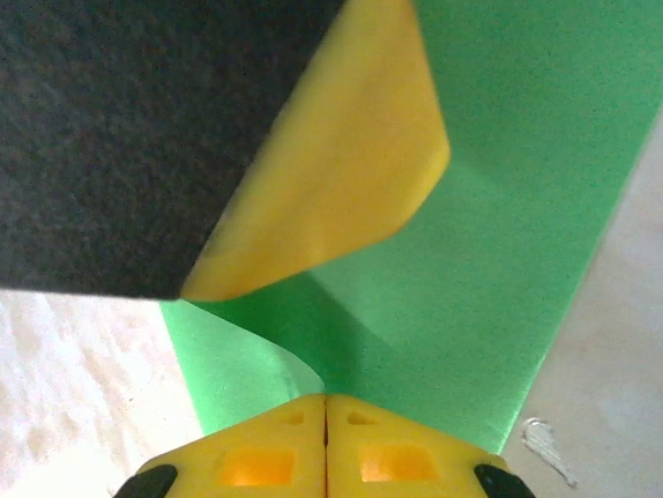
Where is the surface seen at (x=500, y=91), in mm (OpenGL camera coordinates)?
(32, 29, -85)

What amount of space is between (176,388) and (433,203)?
96 mm

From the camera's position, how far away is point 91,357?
15.9 centimetres

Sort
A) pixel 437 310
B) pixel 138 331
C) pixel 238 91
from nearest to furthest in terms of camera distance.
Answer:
pixel 238 91 → pixel 437 310 → pixel 138 331

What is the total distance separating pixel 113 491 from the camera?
157 millimetres

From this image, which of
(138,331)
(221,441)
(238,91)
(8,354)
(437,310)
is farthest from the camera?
(8,354)

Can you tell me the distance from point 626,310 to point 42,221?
8.5 cm

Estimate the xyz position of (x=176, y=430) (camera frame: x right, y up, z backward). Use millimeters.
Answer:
(-48, -56, -138)

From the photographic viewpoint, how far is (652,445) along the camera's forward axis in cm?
7.6

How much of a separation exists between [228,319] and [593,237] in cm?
8.4

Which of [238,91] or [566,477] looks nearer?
[238,91]

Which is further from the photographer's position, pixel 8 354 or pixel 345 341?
pixel 8 354

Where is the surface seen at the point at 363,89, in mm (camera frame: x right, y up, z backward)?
(3, 14, -39)

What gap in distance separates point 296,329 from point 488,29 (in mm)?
75

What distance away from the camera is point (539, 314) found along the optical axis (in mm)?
84

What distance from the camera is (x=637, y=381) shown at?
0.252 feet

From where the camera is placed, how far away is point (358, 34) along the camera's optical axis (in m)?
0.036

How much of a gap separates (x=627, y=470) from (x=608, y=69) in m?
0.068

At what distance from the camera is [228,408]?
119 mm

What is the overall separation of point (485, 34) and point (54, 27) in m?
0.077

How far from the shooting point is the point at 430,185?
6.8 cm

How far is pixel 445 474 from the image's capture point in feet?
0.205

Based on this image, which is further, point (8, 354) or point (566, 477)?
point (8, 354)
